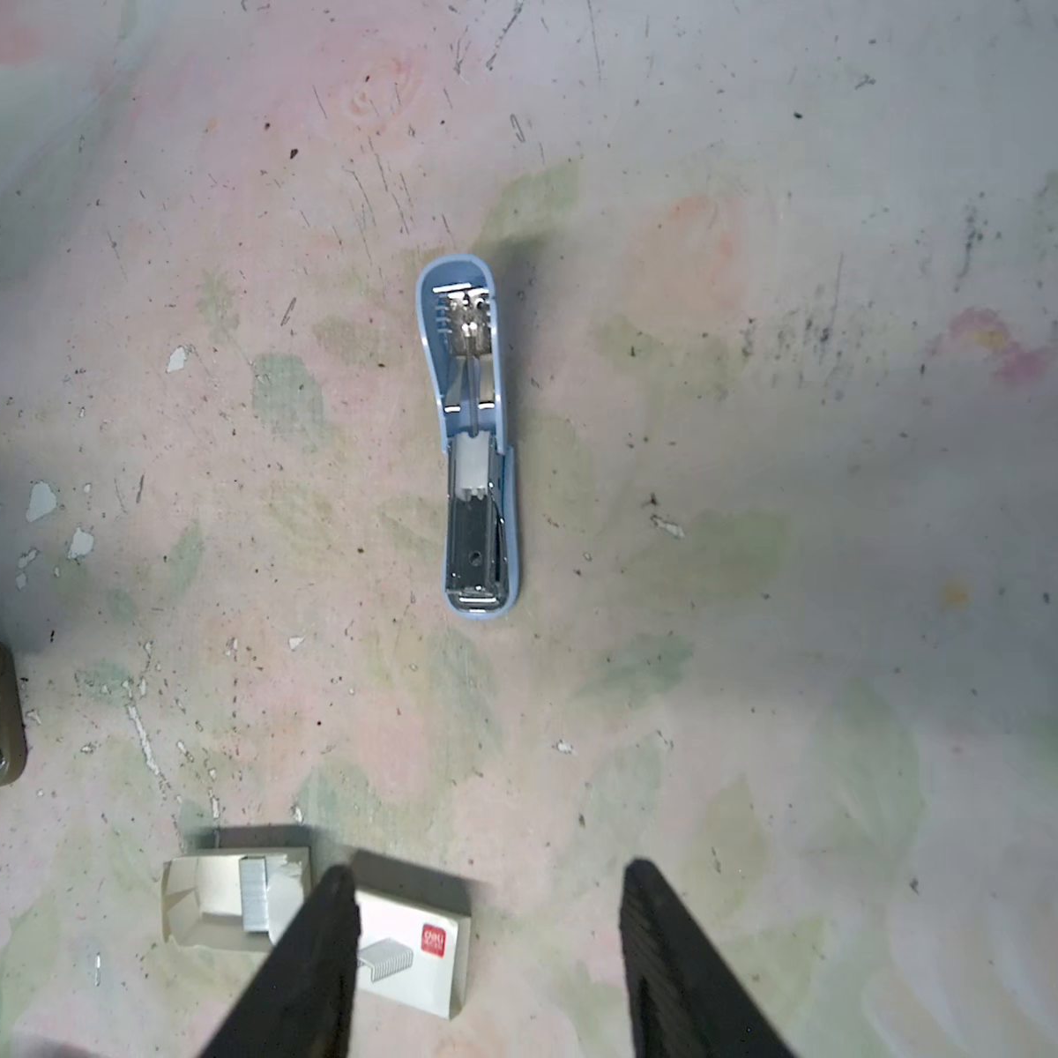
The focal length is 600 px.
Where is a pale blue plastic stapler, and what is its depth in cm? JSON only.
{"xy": [458, 288], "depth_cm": 19.7}
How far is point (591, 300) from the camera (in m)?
0.215
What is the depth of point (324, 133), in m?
0.260
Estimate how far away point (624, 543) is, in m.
0.204
